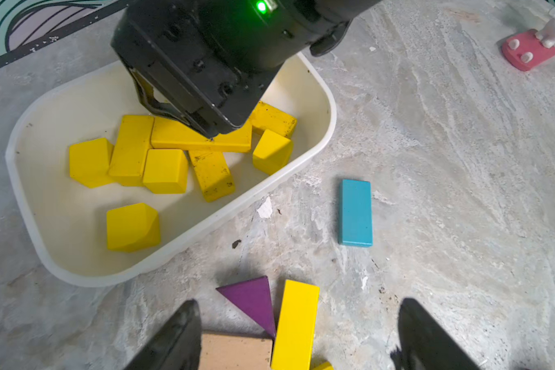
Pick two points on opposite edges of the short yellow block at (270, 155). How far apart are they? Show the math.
Real span: about 3.7 cm
Opposite edges: (262, 171), (281, 136)
Span in the image = sqrt((281 - 262)^2 + (171 - 136)^2) = 40 px
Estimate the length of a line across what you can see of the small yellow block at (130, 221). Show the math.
Real span: about 3.5 cm
Opposite edges: (127, 206), (137, 250)
Span in the image = sqrt((137 - 127)^2 + (250 - 206)^2) = 45 px
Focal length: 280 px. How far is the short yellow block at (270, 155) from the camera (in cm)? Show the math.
Depth = focal length * real span / span in the image = 280 * 3.7 / 40 = 25.9 cm
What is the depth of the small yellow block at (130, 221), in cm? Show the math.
Depth = focal length * real span / span in the image = 280 * 3.5 / 45 = 21.8 cm
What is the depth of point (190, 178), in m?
0.274
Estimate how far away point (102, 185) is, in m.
0.259
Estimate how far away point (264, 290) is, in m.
0.217
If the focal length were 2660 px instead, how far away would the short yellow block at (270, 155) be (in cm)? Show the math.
Depth = focal length * real span / span in the image = 2660 * 3.7 / 40 = 246.1 cm
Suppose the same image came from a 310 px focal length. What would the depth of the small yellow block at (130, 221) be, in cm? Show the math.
Depth = focal length * real span / span in the image = 310 * 3.5 / 45 = 24.1 cm
